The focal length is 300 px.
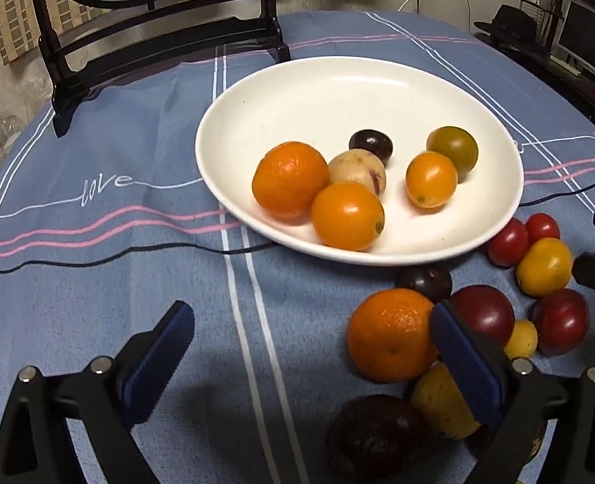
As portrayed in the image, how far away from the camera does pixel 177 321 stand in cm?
9.8

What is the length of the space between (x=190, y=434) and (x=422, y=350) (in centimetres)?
11.6

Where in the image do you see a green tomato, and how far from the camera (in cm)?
[451, 148], 18.3 cm

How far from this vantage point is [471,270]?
16.5cm

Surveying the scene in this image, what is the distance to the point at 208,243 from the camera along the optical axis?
18.6 centimetres

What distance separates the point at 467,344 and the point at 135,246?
0.185m

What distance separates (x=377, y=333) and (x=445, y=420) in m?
0.050

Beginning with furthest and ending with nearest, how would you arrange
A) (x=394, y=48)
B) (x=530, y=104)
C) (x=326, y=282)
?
1. (x=394, y=48)
2. (x=530, y=104)
3. (x=326, y=282)

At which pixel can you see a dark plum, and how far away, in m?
(371, 145), 0.193 m

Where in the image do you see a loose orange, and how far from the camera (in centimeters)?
[388,333], 11.6 centimeters

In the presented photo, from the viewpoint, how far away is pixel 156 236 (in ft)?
0.580

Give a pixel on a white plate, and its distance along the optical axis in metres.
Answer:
(335, 94), 0.272 metres

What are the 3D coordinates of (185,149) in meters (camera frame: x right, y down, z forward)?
(-0.100, -0.080, 0.243)

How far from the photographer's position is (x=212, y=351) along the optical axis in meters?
0.146

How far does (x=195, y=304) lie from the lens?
0.520ft

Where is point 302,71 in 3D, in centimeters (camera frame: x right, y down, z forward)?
(0.3, -17.3, 27.0)

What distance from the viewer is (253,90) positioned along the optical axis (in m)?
0.254

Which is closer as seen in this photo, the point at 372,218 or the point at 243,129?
the point at 372,218

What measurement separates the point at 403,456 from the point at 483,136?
25.0cm

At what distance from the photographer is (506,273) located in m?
0.162

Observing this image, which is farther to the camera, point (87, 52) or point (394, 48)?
point (87, 52)
